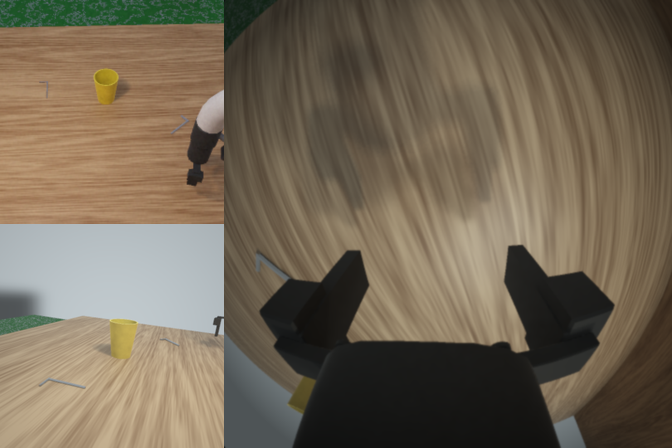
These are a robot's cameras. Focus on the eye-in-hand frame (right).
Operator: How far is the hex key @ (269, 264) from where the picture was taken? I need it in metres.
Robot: Approx. 0.148 metres.
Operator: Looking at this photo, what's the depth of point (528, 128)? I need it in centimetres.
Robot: Approx. 12.1 centimetres.
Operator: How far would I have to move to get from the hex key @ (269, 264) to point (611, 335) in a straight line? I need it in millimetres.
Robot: Approx. 532 millimetres.
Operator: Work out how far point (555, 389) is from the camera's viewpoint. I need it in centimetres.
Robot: Approx. 31.1 centimetres.
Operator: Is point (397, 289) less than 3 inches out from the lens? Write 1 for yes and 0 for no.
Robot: 0
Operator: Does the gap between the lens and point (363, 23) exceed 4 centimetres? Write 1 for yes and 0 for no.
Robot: 1
